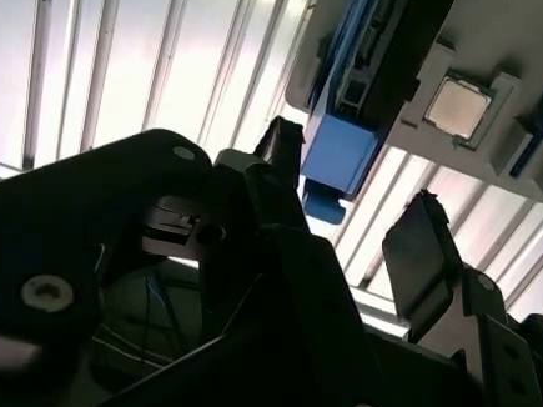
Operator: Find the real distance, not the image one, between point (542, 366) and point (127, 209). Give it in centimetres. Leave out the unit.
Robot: 9.2
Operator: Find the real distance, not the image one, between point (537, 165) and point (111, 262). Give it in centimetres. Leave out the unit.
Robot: 31.6
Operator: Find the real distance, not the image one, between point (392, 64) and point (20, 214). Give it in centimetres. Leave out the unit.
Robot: 12.7
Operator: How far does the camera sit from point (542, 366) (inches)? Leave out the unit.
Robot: 4.0
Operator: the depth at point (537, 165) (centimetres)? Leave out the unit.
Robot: 32.4
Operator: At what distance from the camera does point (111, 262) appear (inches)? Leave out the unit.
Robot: 3.6
